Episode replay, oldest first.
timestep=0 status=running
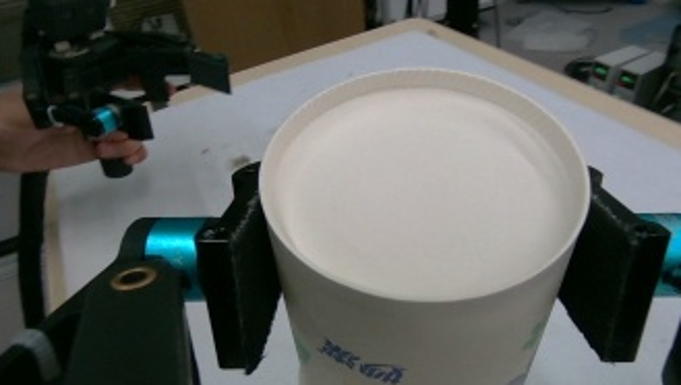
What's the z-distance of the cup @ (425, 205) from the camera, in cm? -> 7.9 cm
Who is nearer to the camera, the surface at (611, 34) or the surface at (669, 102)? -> the surface at (669, 102)
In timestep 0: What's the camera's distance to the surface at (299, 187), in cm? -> 8.4 cm
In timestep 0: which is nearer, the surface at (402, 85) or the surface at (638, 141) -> the surface at (402, 85)
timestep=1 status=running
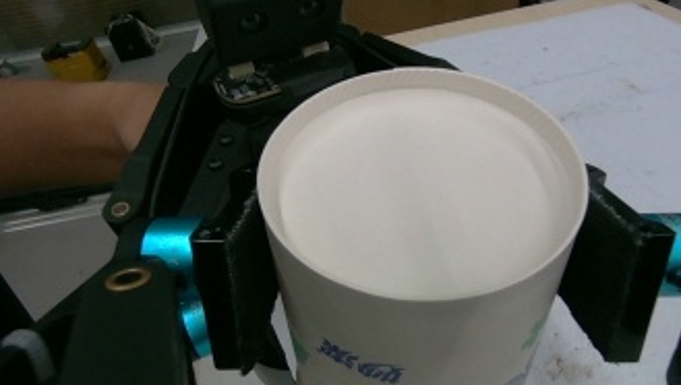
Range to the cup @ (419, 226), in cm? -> 7.3 cm
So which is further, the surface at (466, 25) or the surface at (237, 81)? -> the surface at (466, 25)
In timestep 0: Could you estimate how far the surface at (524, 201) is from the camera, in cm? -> 7.9 cm
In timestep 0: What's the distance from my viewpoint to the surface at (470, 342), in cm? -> 7.1 cm
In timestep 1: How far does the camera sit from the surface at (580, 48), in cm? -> 44.7 cm
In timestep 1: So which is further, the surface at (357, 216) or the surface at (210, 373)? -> the surface at (210, 373)
